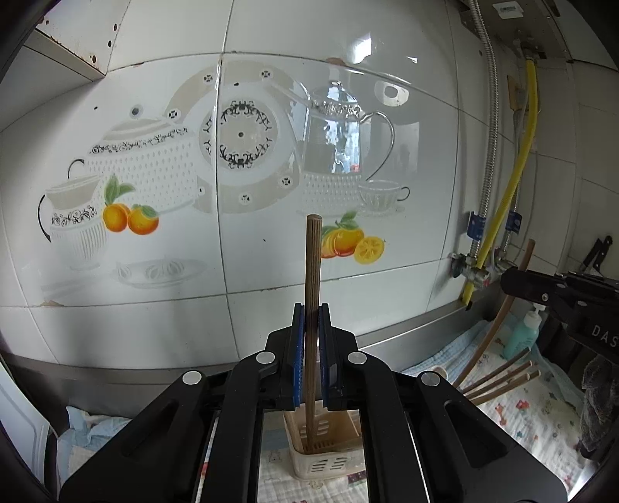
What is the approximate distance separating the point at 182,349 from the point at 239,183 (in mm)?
215

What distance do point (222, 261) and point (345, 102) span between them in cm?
21.2

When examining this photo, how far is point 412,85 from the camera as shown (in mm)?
233

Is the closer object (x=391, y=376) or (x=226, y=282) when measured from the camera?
(x=391, y=376)

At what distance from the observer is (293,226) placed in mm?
248

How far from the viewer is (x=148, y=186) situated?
0.18 metres

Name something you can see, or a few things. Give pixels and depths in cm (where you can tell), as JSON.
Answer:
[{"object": "brown wooden chopstick", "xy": [312, 271], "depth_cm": 11.2}, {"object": "patterned cloth", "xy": [534, 410]}, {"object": "cream slotted utensil basket", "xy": [327, 461]}, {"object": "tiled wall", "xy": [271, 155], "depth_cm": 21.3}, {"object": "teal soap bottle", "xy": [522, 329]}]

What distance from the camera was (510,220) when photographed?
36.0cm

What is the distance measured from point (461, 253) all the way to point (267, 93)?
404 mm

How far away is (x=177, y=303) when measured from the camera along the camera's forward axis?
0.23m

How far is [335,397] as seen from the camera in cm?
6.6

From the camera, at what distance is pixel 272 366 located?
0.08 meters

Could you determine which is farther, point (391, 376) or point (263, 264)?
point (263, 264)

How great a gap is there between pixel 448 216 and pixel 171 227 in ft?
1.25

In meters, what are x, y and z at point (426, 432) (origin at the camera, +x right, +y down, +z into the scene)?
(0.033, 0.053, 0.048)

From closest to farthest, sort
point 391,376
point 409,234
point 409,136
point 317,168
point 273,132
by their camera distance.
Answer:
point 391,376
point 273,132
point 317,168
point 409,136
point 409,234

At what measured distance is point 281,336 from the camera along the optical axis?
0.323 ft

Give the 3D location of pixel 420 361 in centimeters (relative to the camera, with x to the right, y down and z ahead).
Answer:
(22.4, 23.0, 42.0)
